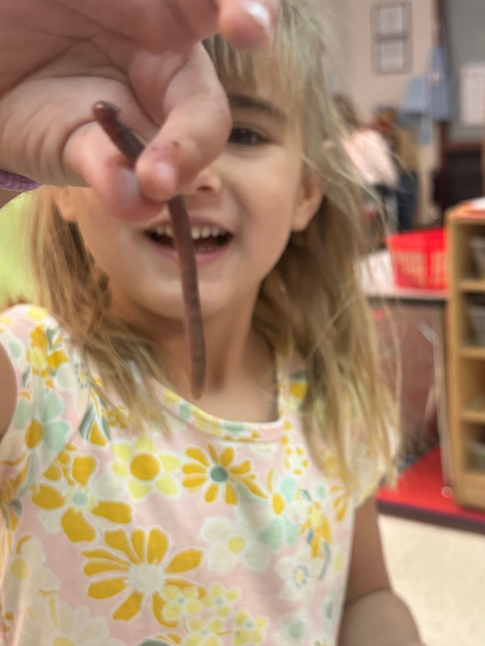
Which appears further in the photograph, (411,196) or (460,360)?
(411,196)

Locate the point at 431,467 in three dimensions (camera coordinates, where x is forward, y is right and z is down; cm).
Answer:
(295, 64, 49)

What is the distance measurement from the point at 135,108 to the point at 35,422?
0.36 m

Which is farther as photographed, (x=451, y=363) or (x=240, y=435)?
(x=451, y=363)

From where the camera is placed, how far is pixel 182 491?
74 centimetres

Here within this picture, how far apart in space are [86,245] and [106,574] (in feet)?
0.87

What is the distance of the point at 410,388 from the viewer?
361cm

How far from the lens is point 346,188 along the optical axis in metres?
0.87

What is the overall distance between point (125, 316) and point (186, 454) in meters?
0.13

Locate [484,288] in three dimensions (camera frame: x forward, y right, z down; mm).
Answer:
(2454, 680, -97)

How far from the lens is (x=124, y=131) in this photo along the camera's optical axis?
0.35 m

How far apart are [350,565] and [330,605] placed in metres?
0.08

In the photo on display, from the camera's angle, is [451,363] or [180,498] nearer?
[180,498]

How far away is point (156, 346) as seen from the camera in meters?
0.79

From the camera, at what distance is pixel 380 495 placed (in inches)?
108

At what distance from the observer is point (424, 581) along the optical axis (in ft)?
7.46

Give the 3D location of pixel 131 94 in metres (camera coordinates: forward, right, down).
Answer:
(0.39, -0.05, -0.10)

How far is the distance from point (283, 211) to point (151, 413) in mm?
201

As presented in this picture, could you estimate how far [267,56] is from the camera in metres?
0.73

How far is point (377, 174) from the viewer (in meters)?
4.33

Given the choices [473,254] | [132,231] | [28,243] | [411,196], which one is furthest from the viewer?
[411,196]

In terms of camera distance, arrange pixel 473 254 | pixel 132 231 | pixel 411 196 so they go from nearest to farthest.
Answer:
pixel 132 231 < pixel 473 254 < pixel 411 196

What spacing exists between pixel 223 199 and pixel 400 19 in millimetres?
5600
